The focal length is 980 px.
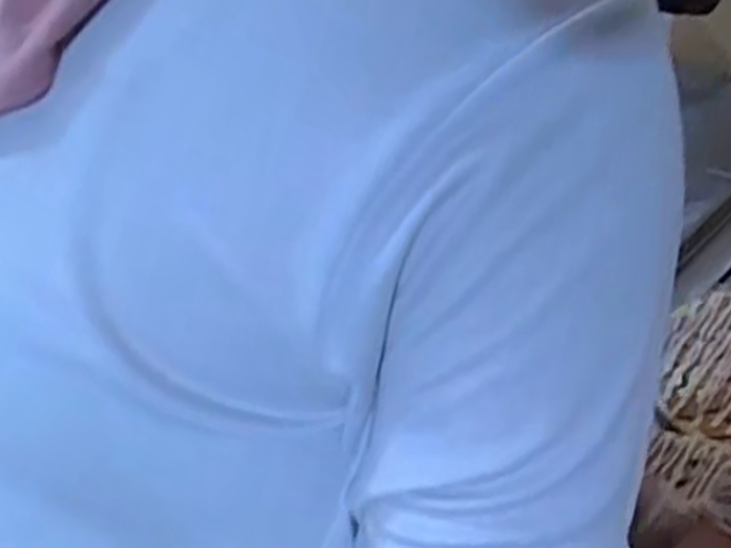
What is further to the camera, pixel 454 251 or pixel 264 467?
pixel 264 467

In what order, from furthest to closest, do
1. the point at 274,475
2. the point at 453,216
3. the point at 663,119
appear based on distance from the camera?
the point at 274,475, the point at 663,119, the point at 453,216

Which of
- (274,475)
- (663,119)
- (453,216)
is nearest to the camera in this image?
(453,216)

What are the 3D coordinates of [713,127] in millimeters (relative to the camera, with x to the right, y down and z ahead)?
(476, -201, 1302)

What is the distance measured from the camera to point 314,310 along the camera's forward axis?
12.16 inches

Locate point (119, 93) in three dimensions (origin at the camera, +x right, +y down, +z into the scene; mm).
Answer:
(-75, -56, 315)

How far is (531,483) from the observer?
0.298 m

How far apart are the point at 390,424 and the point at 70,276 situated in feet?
0.354

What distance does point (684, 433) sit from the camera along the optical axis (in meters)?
0.791

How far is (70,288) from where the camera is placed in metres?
0.311

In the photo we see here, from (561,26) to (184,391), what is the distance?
0.164 metres

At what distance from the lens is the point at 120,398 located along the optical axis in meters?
0.324

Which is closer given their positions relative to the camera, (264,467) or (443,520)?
(443,520)

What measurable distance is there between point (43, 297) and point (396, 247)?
0.358 feet

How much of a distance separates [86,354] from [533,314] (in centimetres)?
14.0

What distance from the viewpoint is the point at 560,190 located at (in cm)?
28.8

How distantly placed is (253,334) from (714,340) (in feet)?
2.133

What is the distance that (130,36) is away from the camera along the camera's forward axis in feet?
1.031

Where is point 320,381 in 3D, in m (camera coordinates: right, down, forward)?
(-0.014, 0.035, 0.318)

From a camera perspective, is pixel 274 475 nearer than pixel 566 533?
No

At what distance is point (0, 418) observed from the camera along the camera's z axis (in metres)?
0.334

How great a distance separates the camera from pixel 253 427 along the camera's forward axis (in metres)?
0.330

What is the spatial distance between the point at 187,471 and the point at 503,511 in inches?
4.33
